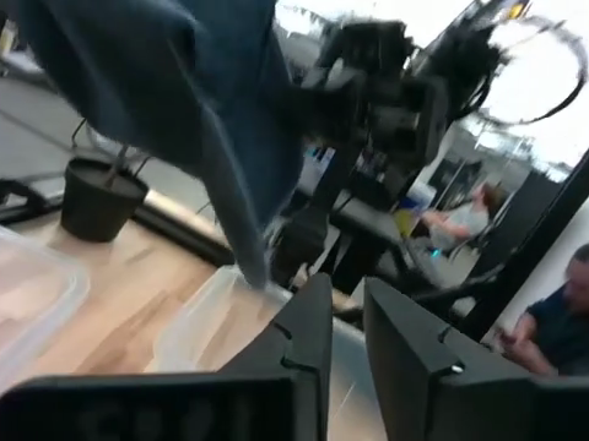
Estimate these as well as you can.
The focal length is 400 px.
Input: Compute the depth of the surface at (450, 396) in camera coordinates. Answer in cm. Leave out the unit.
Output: 5.4
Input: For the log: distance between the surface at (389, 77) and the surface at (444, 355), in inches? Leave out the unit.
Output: 10.0
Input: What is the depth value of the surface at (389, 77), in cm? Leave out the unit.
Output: 28.0
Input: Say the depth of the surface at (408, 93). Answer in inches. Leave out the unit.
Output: 10.8
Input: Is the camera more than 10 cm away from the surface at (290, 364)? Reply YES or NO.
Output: NO
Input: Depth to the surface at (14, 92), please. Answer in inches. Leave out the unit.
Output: 120.3
